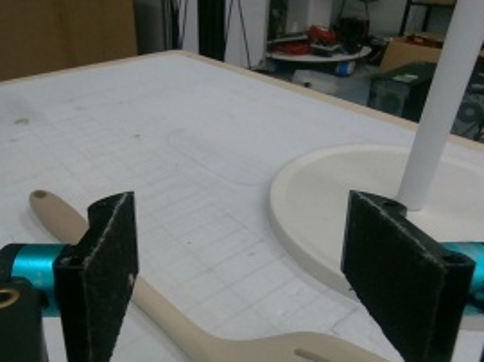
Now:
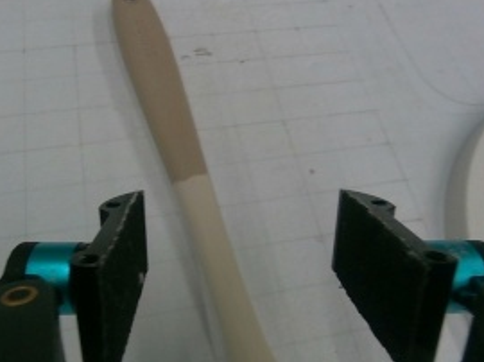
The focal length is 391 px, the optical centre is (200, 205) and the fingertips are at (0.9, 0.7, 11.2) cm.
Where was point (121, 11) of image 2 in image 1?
[38, 205]
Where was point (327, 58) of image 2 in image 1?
[173, 190]
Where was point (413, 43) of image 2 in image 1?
[218, 169]
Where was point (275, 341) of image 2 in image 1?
[210, 329]
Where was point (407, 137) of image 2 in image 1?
[236, 208]
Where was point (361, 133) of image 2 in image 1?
[209, 215]
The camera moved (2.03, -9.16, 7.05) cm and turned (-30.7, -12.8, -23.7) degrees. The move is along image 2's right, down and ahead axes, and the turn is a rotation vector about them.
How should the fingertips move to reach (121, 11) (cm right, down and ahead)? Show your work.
Same point in image 1: (38, 205)
Lens distortion: small
Without the rotation = (38, 205) rotated by (30.7, 12.8, 23.7) degrees = (174, -74)
Shift in y = -74 − 11 = -85 px
Pixels from centre = -74 − 205 = -279 px
Depth = (focal length × move down − pixels from centre × move ahead) / shift = (391 × (-9.16) − (-279) × 7.05) / (-85) = (-3581.56 − (-1966.95)) / (-85) = -1614.61 / (-85) = 19.0 cm
Right of the camera = (x − centre x) × depth / focal length = (121 − 200) × 19.0 / 391 = -3.8 cm
Down from the camera = (y − centre y) × depth / focal length = (11 − 205) × 19.0 / 391 = -9.4 cm
Offset = (right, down, depth) − fingertips = (-3.8, -9.4, 19.0) − (0.9, 0.7, 11.2) = (-4.7, -10.1, 7.8) cm
If I closed now, would that point be between the fingertips? no
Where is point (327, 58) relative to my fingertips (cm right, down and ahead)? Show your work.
Same point in image 1: (173, 190)
Lens distortion: small
Without the rotation = (173, 190) rotated by (30.7, 12.8, 23.7) degrees = (324, -36)
Shift in y = -36 − 58 = -94 px
Pixels from centre = -36 − 205 = -241 px
Depth = (focal length × move down − pixels from centre × move ahead) / shift = (391 × (-9.16) − (-241) × 7.05) / (-94) = (-3581.56 − (-1699.05)) / (-94) = -1882.51 / (-94) = 20.0 cm
Right of the camera = (x − centre x) × depth / focal length = (327 − 200) × 20.0 / 391 = 6.5 cm
Down from the camera = (y − centre y) × depth / focal length = (58 − 205) × 20.0 / 391 = -7.5 cm
Offset = (right, down, depth) − fingertips = (6.5, -7.5, 20.0) − (0.9, 0.7, 11.2) = (5.6, -8.2, 8.8) cm
If I closed now, would that point be between the fingertips? no
